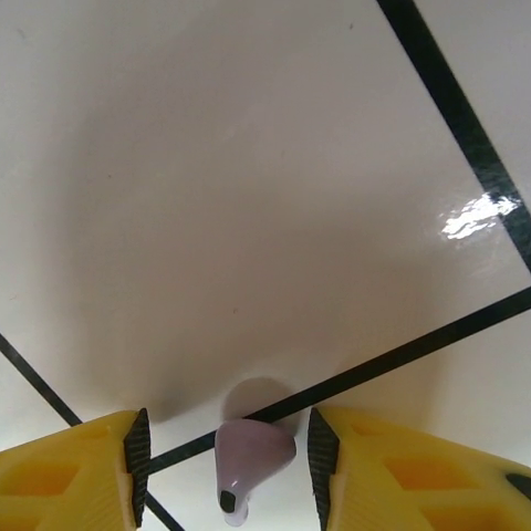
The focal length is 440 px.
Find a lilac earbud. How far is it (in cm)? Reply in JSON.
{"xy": [253, 451], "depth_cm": 8.7}
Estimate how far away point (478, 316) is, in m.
0.075
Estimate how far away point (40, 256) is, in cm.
8.7
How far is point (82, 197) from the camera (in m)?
0.080
